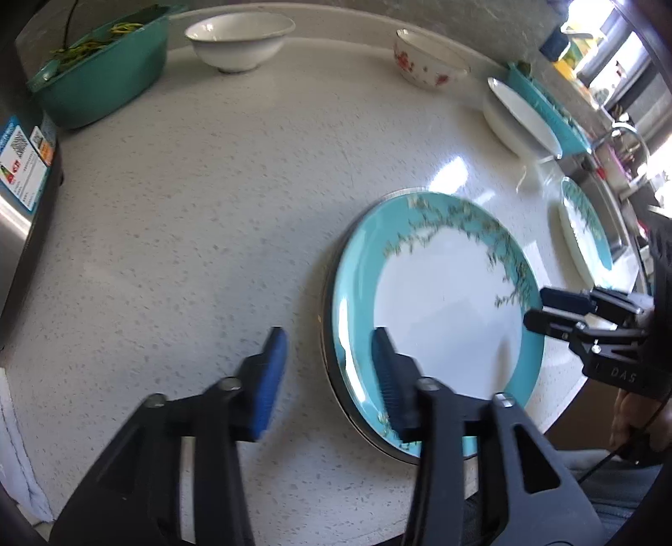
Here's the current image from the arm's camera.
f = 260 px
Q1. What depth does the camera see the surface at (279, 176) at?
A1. 177 mm

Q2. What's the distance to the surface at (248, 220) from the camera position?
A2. 161 mm

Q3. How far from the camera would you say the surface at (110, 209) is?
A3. 141 mm

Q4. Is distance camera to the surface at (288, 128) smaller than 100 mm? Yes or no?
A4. no

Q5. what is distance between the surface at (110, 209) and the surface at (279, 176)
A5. 136 mm

